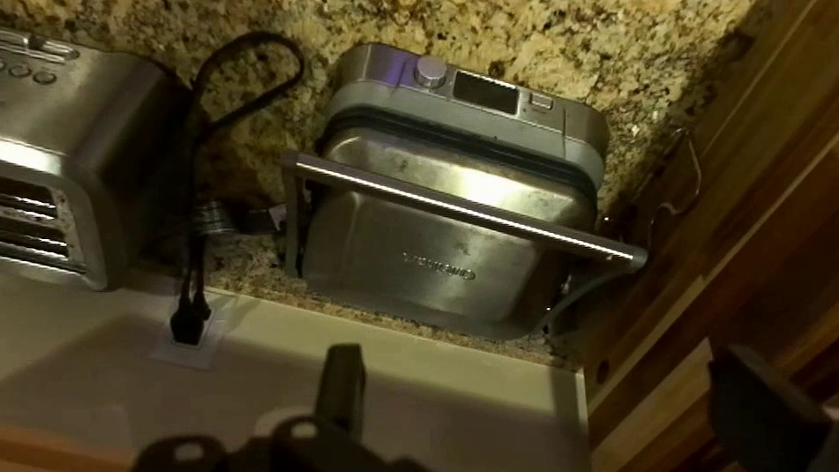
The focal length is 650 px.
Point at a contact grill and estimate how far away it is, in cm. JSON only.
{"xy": [441, 257], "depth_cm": 67.0}
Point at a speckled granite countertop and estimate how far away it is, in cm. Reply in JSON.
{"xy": [646, 53], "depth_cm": 64.4}
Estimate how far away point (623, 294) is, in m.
0.749
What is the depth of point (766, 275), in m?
0.508
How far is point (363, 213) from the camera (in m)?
0.634
